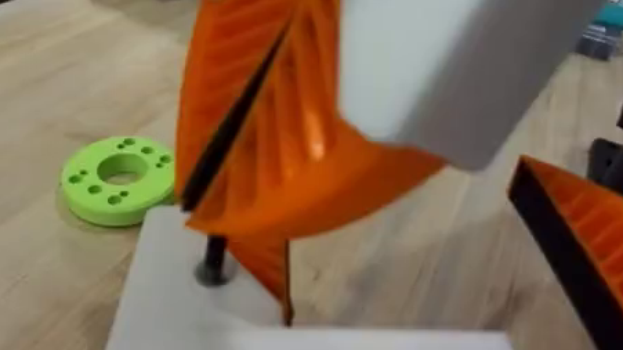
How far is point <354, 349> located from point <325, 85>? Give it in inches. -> 2.2
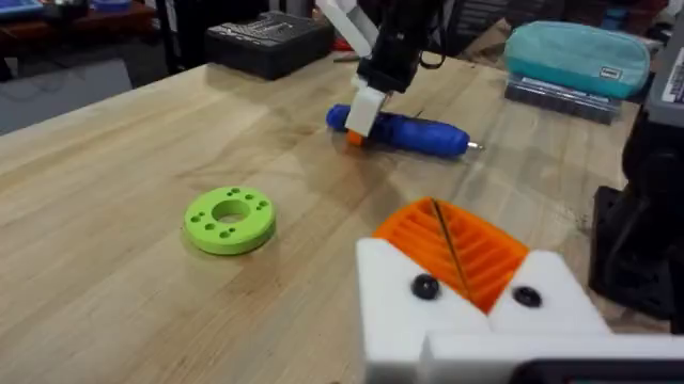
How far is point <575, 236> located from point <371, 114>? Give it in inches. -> 11.1
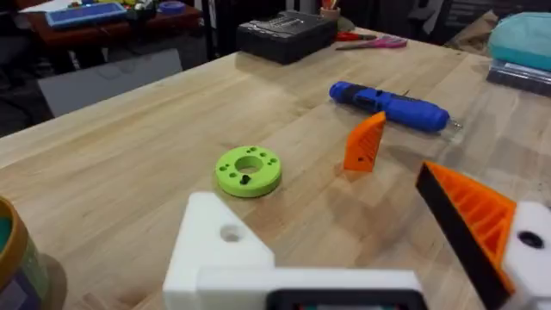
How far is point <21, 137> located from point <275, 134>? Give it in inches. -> 16.1
